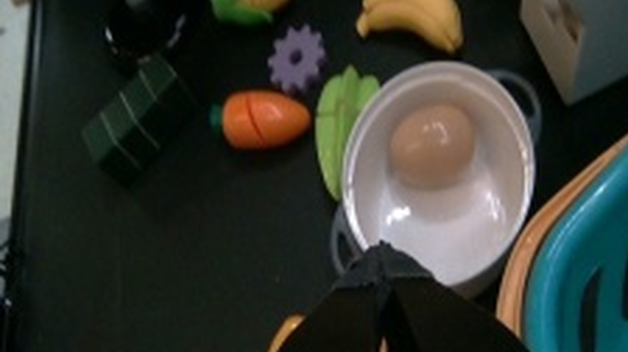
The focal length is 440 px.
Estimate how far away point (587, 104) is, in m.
0.320
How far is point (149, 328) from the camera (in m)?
0.343
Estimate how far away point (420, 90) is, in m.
0.303
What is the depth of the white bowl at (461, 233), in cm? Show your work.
Real size ≈ 12.3 cm
Edge pixels: (352, 131), (529, 207)
Size in pixels = √((529 - 352)² + (207 - 131)²) = 193 px
Depth = focal length · real size / size in pixels = 440 · 12.3 / 193 = 28.0 cm
